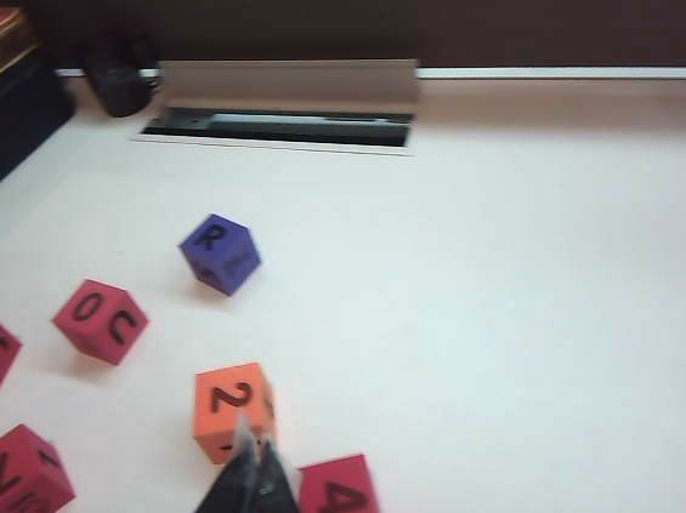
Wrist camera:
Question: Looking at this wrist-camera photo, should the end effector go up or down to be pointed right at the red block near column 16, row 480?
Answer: Down.

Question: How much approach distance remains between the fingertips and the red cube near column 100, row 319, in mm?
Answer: Around 307 millimeters.

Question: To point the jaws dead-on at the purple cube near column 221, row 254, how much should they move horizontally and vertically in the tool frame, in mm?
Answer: Left 78 millimeters and down 194 millimeters.

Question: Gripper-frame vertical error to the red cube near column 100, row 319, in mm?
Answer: Down 228 millimeters.

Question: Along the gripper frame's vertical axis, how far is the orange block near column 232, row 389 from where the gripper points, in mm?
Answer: Down 227 millimeters.

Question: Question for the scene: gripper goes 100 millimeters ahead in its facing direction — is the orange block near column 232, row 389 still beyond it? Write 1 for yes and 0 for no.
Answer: 1

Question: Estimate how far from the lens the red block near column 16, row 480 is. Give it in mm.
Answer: Around 391 millimeters.

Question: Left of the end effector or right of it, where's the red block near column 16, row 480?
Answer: Left.

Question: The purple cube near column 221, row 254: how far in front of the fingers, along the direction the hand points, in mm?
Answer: Around 360 millimeters.

